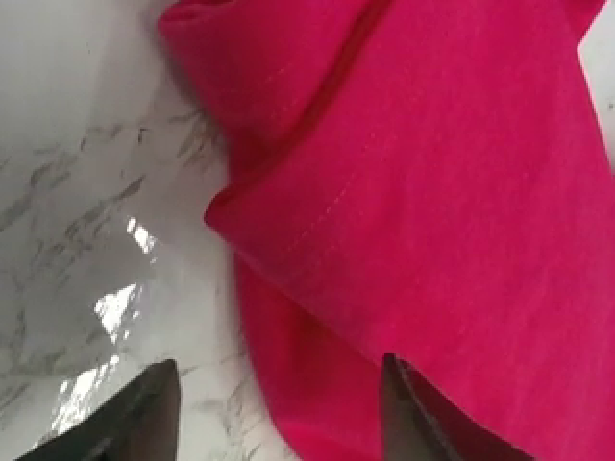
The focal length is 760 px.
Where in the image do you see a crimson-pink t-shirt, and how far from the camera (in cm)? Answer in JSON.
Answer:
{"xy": [466, 169], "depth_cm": 16.9}

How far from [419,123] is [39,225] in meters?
0.077

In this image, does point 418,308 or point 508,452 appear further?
point 418,308

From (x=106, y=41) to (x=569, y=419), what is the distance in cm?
17.0

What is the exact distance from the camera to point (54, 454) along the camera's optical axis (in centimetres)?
9.4

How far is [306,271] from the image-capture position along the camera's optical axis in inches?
5.80

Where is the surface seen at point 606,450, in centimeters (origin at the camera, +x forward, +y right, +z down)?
(26.0, 10.4, 7.7)

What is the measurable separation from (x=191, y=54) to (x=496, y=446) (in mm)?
82

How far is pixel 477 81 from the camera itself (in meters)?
0.168

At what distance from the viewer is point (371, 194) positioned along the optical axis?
150 mm

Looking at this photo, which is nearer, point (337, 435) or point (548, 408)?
point (337, 435)

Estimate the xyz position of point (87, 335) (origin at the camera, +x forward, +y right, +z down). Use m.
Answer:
(0.146, -0.044, 0.021)

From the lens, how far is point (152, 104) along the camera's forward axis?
14.5 cm

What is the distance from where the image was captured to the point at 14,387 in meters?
0.137

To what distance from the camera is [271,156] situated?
0.141m

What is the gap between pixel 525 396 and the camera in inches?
7.86
